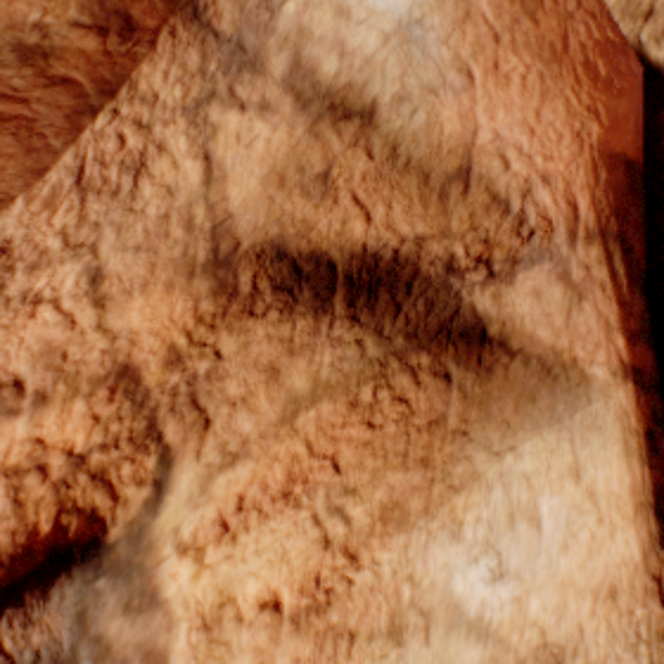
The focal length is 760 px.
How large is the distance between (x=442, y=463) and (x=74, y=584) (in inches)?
74.1

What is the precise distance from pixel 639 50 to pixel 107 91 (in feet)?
11.4

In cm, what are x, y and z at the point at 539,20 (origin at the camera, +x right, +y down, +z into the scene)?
(108, -163, 372)

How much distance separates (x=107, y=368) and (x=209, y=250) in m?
0.78

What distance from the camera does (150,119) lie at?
403 cm

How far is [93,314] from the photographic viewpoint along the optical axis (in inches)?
156

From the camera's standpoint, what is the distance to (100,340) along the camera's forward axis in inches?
155

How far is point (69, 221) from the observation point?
4.05 meters

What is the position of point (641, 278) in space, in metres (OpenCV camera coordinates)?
(1.80, -0.34, 4.37)

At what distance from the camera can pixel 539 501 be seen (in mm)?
4061

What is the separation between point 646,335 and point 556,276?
0.78m

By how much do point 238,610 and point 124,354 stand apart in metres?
1.35

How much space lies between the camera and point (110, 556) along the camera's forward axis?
3.87 meters

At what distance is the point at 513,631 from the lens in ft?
12.8

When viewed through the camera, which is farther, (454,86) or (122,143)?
(122,143)

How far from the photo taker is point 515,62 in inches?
147

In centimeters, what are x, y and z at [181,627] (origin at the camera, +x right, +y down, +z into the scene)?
(-70, 135, 385)

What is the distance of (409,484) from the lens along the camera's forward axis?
409 centimetres

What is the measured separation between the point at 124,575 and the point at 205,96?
2429 millimetres
